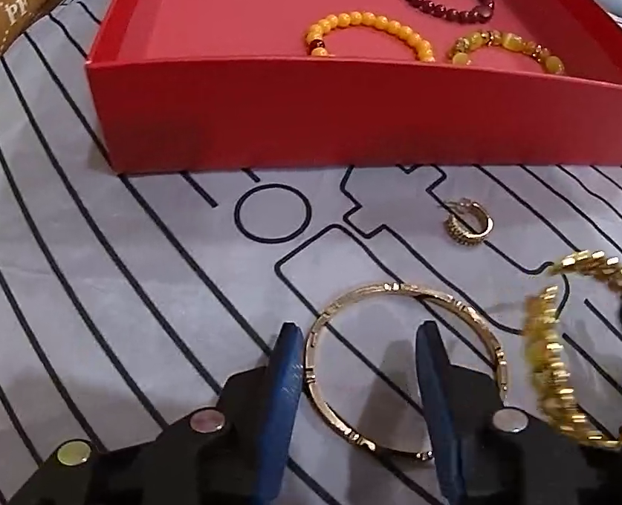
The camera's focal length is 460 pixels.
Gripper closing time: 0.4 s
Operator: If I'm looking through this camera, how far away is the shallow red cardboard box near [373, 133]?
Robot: Close to 15.1 centimeters.
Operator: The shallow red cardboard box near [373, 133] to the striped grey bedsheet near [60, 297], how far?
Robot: It comes to 11.6 centimeters.
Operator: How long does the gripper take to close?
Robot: 0.4 s
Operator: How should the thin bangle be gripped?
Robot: Grip it gently by the rim so that it doesn't bend or get scratched.
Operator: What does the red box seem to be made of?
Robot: Cardboard
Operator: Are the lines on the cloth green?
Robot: No, the lines on the cloth are black.
